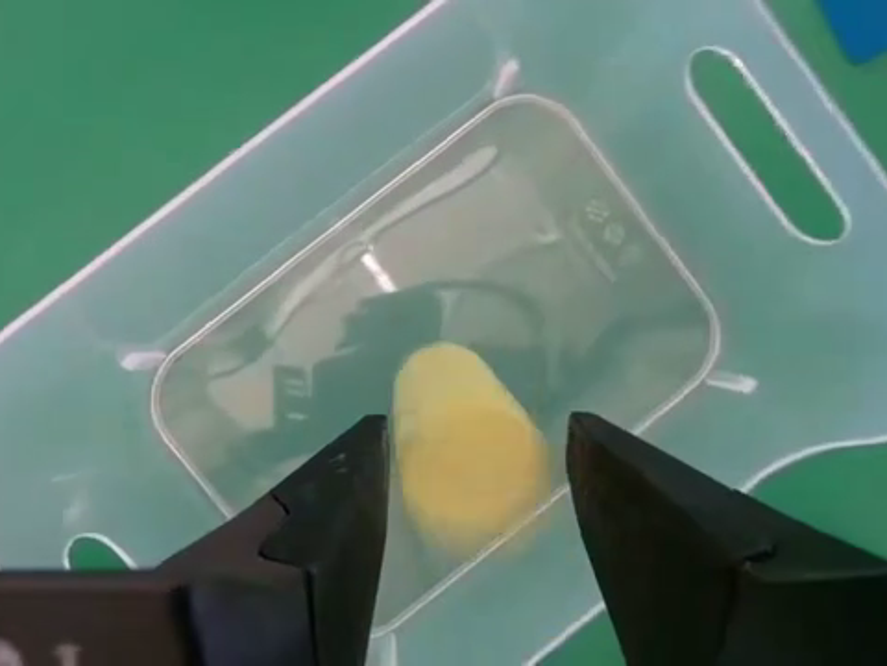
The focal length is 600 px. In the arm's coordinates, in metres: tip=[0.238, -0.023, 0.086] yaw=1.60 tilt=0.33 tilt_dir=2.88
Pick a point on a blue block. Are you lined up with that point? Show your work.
Blue block: pixel (874, 34)
Going straight down, the gripper lands at: (427, 388)
Offset right in the image ≈ 0.157 m
Offset up in the image ≈ 0.121 m
Image right, in the arm's axes = (cos(yaw), sin(yaw)) = (cos(1.60), sin(1.60)) = (-0.029, 1.000)
Image up, in the arm's axes = (-sin(yaw), cos(yaw)) = (-1.000, -0.029)
Move = offset right · image right + offset up · image up = 0.157 · (-0.029, 1.000) + 0.121 · (-1.000, -0.029) = (-0.126, 0.153) m
New position = tip + move = (0.238, -0.023) + (-0.126, 0.153) = (0.112, 0.130) m
Distance to move = √((-0.126)² + 0.153²) = 0.198 m
Lined up (within 0.02 m)? 0.198 ≥ 0.02, so no
